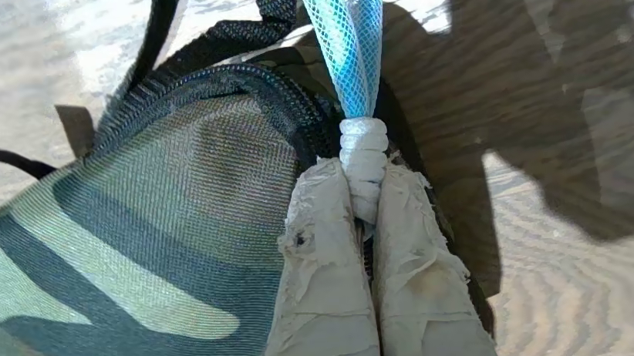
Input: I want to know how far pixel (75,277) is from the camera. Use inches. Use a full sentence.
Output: The estimated depth of pixel (75,277) from the camera is 7.1 in.
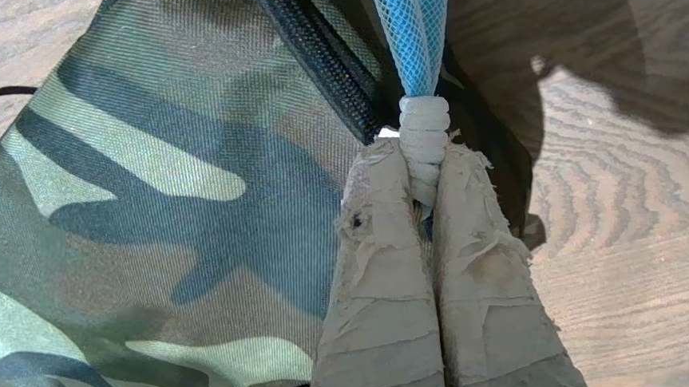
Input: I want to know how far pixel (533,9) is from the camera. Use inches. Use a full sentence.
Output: The estimated depth of pixel (533,9) from the camera is 11.8 in.
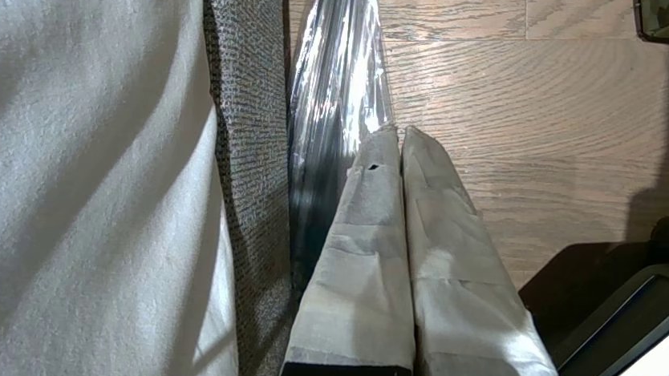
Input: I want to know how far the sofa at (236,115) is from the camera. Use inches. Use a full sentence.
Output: The estimated depth of the sofa at (236,115) from the camera is 12.2 in.
